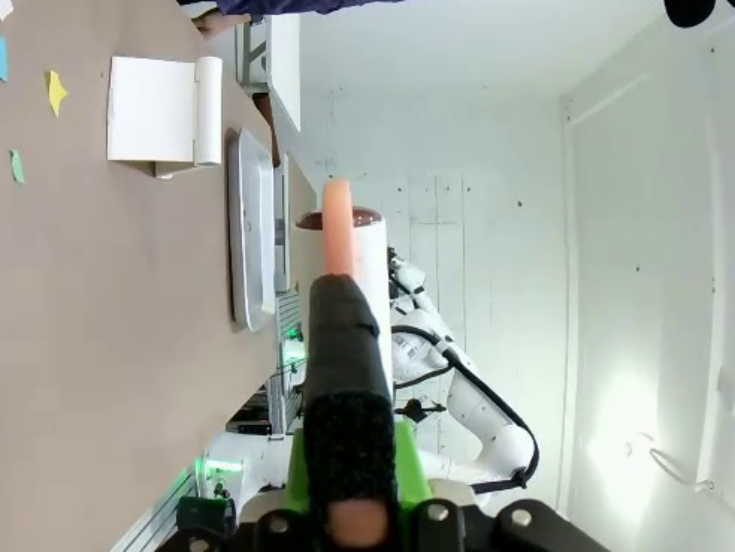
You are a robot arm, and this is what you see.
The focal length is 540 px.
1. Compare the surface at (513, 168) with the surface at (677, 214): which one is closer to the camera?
The surface at (677, 214).
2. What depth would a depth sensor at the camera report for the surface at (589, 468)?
About 3.63 m.
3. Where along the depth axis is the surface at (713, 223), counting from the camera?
About 2.20 m.
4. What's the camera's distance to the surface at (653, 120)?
About 2.71 m.
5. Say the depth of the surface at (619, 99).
About 3.09 m.
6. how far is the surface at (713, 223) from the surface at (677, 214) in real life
About 0.33 m.
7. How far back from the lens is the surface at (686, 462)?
About 2.33 m.
